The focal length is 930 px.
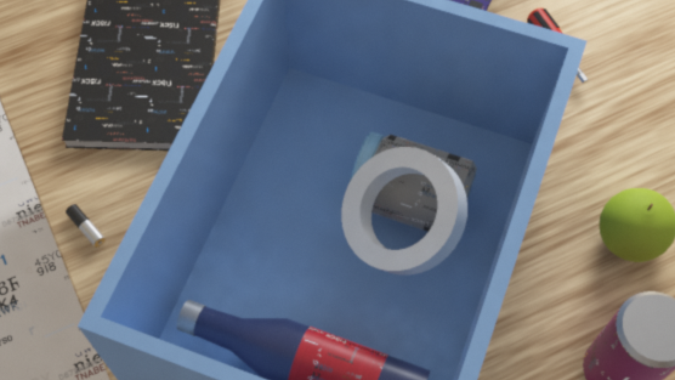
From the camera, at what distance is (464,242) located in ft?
3.051

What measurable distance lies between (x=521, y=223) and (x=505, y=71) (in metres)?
0.199

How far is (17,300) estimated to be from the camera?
6.156ft

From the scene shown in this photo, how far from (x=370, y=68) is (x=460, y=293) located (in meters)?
0.250

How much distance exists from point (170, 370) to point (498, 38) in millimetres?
415

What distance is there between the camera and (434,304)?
89.9 centimetres

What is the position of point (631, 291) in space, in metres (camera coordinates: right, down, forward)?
(0.286, 0.099, 0.909)

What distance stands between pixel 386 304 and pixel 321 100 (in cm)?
24.2

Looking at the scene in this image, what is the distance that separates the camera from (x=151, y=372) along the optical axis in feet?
2.488

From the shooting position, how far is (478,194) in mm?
955

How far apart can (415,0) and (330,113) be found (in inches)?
7.27

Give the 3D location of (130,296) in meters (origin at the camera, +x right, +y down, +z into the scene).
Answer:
(-0.172, 0.089, 0.767)

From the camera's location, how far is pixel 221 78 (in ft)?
2.686

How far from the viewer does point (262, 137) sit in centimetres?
98.5

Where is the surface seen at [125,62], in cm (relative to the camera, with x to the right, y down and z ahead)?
(-22.9, -13.8, 101.3)

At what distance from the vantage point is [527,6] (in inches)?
42.10

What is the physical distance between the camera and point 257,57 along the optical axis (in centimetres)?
90.1
